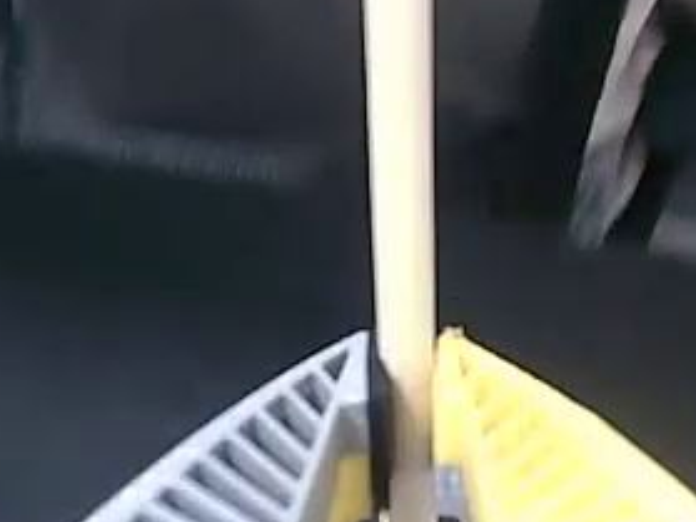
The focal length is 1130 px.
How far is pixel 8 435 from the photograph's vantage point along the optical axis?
398mm

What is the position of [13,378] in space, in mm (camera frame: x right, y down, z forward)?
(-116, 40, 414)

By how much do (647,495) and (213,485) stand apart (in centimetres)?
3.8

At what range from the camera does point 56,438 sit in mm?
398

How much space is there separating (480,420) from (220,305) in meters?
0.333

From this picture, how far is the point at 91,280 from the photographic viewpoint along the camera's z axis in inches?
17.54

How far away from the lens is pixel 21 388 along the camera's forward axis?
0.411 m

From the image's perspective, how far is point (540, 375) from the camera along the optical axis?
42.1cm

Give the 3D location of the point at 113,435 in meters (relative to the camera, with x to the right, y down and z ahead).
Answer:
(-0.078, 0.058, 0.399)

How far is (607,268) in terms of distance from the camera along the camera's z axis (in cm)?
45.9

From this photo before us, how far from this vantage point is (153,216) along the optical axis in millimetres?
470

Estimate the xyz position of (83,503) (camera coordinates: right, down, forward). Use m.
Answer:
(-0.084, 0.077, 0.381)

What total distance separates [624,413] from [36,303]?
0.725 ft

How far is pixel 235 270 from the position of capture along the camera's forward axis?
17.77 inches

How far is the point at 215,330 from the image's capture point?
430mm

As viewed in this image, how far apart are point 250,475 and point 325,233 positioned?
36.2 centimetres

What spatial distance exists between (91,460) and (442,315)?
137mm
